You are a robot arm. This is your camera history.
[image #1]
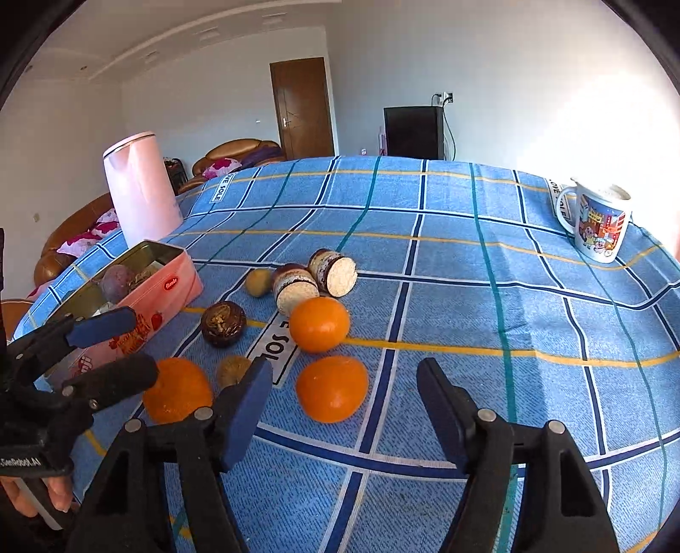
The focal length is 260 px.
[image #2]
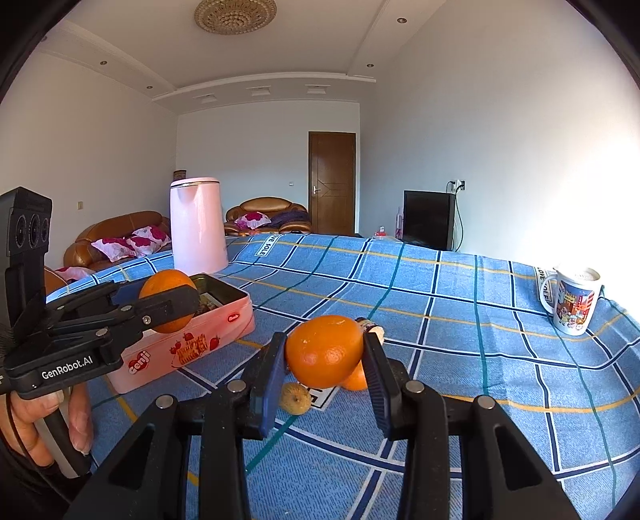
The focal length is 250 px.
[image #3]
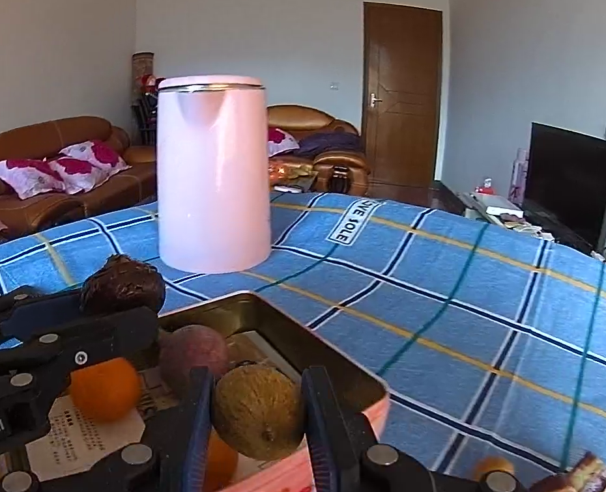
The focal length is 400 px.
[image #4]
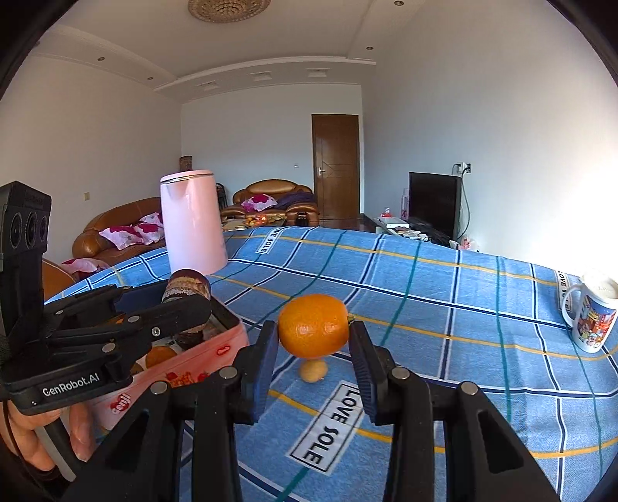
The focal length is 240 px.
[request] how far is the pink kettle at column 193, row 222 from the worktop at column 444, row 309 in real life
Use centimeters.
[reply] 46.5 cm
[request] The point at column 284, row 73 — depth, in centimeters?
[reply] 299.0 cm
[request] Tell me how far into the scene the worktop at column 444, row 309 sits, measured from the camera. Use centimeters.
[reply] 30.6 cm
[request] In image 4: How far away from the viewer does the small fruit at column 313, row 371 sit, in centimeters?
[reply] 20.5 cm
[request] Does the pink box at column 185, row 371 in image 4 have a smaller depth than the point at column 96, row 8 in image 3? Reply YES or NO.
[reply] YES
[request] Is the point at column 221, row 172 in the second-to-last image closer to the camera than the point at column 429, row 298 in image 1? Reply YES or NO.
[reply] NO
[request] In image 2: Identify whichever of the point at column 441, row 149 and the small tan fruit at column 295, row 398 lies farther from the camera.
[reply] the point at column 441, row 149
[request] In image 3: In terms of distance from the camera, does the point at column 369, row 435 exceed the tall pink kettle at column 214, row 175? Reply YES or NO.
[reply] NO
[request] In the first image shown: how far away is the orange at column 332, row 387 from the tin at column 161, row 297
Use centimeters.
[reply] 18.5 cm
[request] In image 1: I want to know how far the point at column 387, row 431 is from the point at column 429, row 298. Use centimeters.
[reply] 11.1 cm
